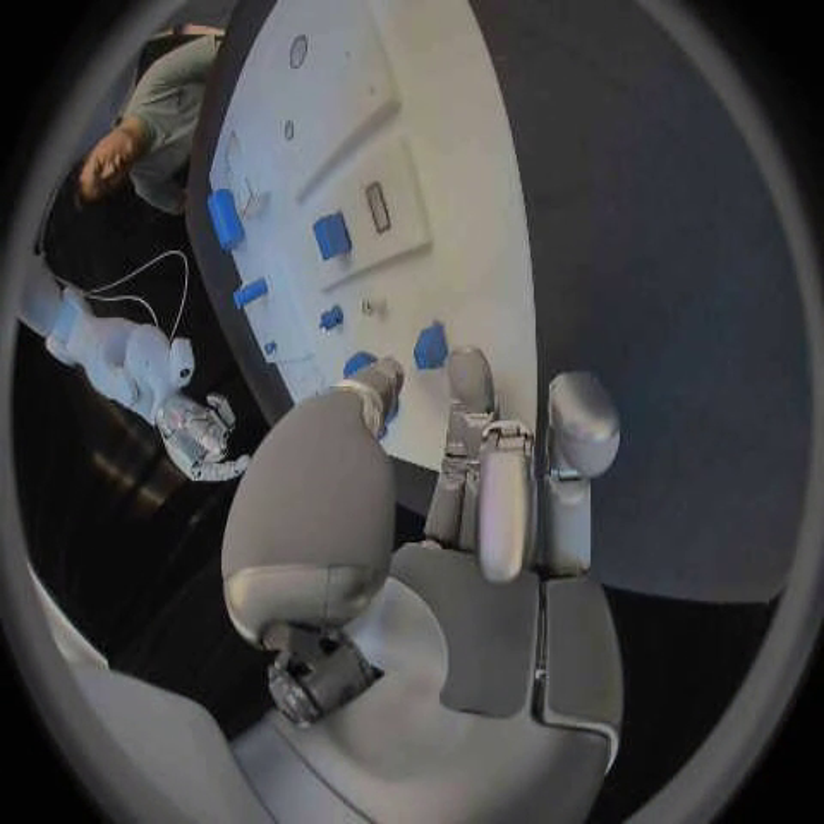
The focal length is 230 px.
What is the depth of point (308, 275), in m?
0.179
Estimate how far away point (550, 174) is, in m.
0.070
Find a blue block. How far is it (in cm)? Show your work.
Pixel: (333, 239)
Edge pixels: (325, 216), (338, 255)
Apparent size = √((338 - 325)² + (255 - 216)²) = 41 px
Real size ≈ 2.3 cm
Distance from the camera = focal length × real size / apparent size = 230 × 2.3 / 41 = 12.9 cm
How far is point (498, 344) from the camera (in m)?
0.127
